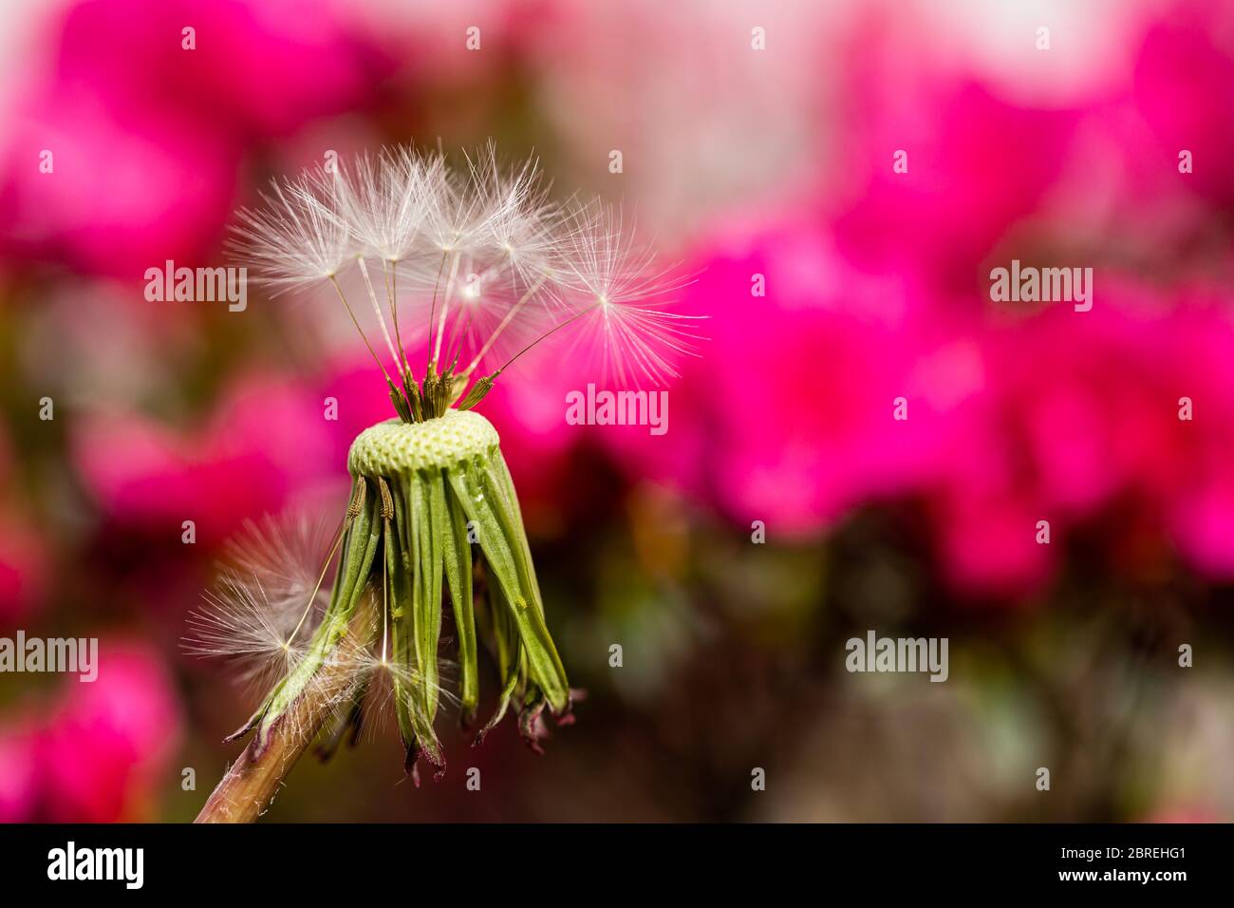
how far away is the dandelion seed head from the camera in this shot
roughly 0.076 m
